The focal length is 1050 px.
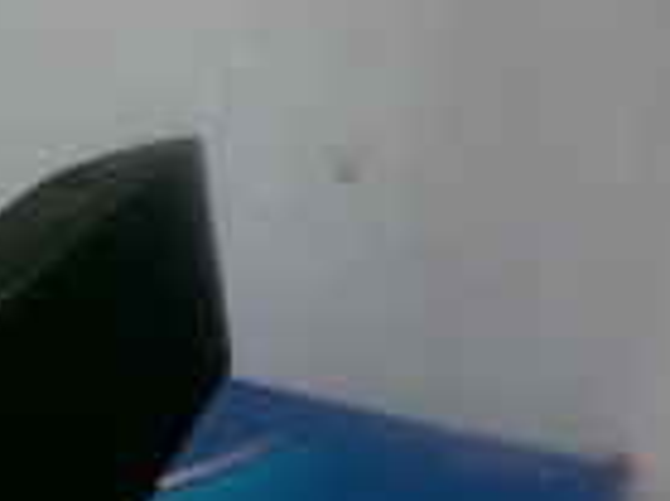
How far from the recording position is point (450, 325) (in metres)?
0.356

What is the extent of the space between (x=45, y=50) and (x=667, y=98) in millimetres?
224

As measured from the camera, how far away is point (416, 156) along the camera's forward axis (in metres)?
0.359

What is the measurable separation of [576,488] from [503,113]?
0.407 ft

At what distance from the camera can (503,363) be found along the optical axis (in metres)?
0.351

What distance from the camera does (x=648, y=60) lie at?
330 mm

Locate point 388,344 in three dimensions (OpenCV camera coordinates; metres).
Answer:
(0.019, 0.032, 0.364)

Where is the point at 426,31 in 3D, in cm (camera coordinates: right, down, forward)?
(3.1, -7.5, 35.6)

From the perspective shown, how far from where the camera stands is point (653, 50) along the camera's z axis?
32.9 cm

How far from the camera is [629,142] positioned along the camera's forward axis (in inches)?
13.11

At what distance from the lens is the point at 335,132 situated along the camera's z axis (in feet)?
1.209

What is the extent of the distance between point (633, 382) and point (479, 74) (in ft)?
0.378

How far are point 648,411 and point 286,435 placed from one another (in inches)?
4.48

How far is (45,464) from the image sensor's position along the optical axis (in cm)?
8.0

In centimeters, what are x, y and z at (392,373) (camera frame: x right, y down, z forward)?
(2.1, 4.1, 36.4)

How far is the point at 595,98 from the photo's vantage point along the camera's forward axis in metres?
0.336
